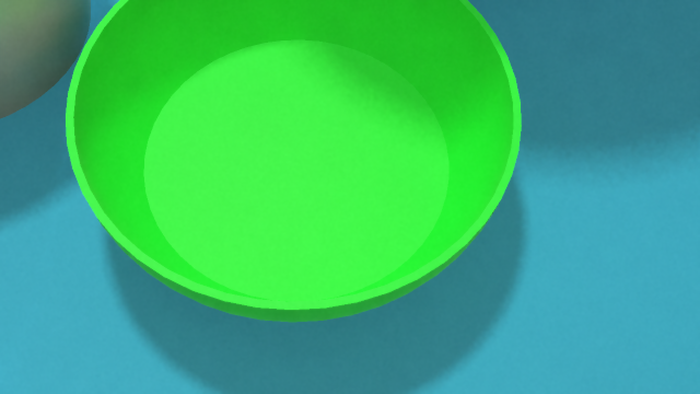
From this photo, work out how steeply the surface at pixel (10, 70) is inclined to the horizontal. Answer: 78 degrees.
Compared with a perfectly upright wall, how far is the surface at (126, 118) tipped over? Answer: 32 degrees.
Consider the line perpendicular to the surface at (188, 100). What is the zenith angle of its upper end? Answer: 0 degrees.
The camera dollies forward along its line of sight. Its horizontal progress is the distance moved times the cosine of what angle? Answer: 61 degrees.
